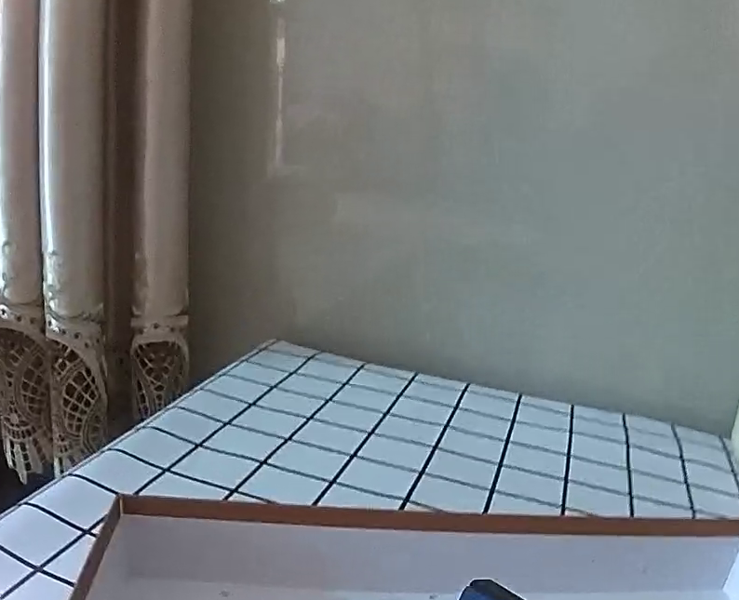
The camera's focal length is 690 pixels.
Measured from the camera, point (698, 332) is 563 millimeters away.
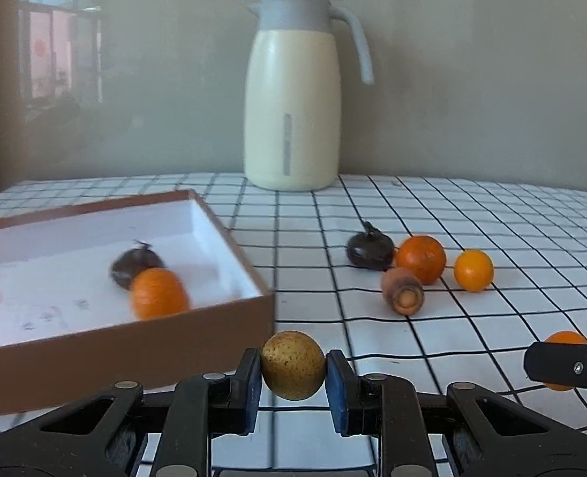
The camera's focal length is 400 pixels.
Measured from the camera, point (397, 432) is 72 millimeters away.
